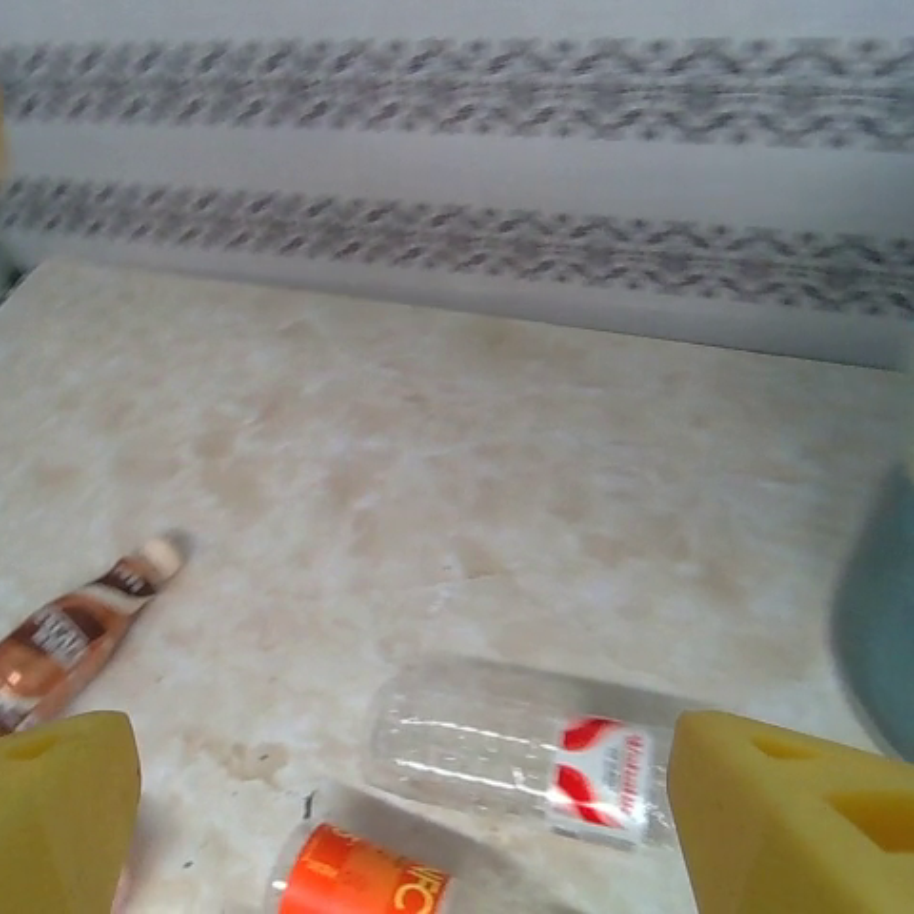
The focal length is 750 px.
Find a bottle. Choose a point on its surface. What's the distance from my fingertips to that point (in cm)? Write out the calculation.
Where the fingertips would meet: pixel (405, 748), depth ≈ 9.3 cm
Bottle: pixel (486, 737), depth ≈ 45.4 cm
Ahead = object depth - fingertip depth = 45.4 - 9.3 = 36.1 cm
Right of the fingertips ≈ 5.2 cm
Down from the fingertips ≈ 13.0 cm
Distance = sqrt(ahead^2 + right^2 + down^2) = sqrt(36.1^2 + 5.2^2 + 13.0^2) = 38.7 cm
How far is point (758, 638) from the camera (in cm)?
47.1
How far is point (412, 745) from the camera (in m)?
0.466
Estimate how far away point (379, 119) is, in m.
0.581
